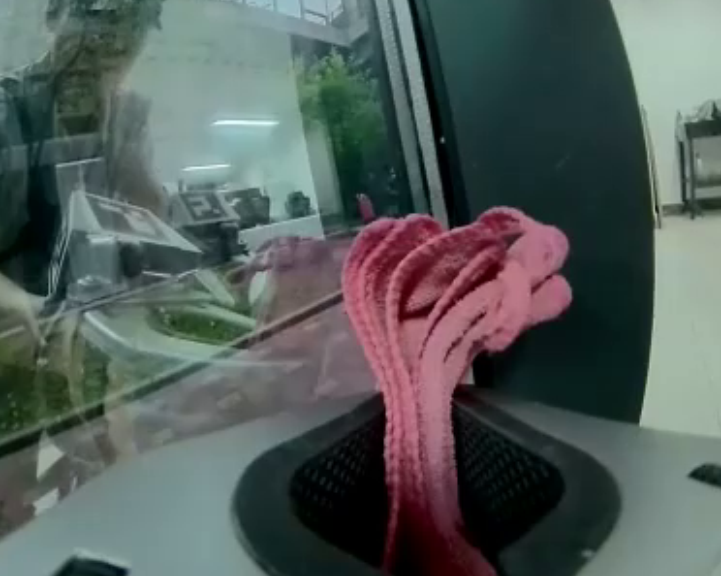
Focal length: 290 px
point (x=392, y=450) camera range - 8.8 centimeters
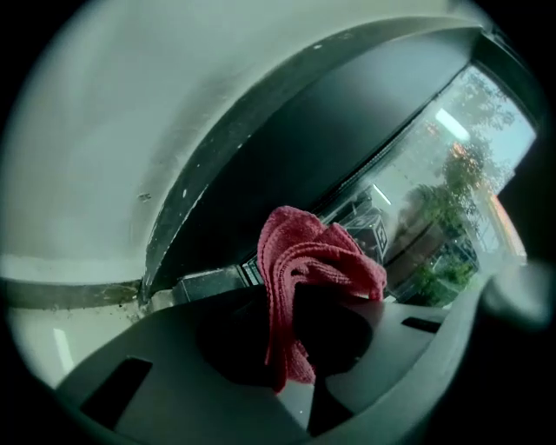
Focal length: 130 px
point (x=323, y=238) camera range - 11.0 centimeters
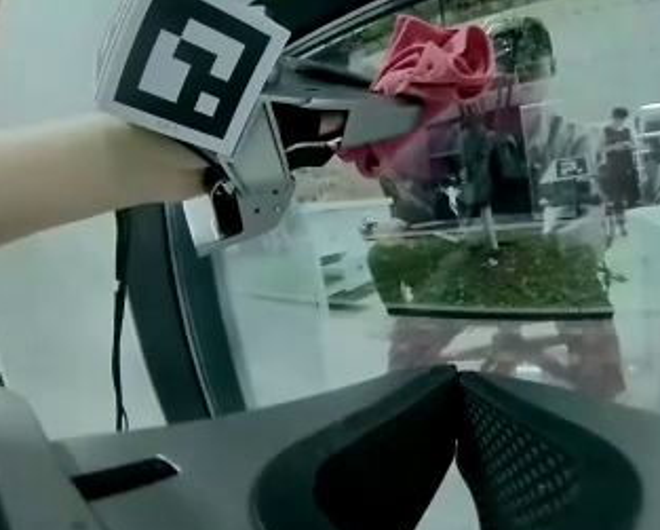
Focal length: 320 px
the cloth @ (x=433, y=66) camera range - 16.1 centimeters
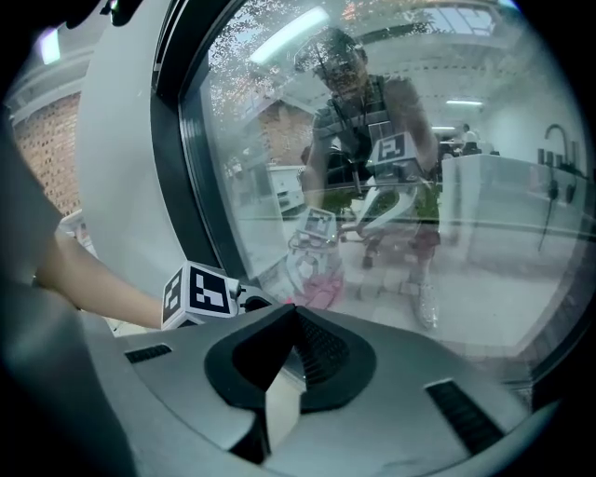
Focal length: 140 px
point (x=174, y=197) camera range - 34.4 centimeters
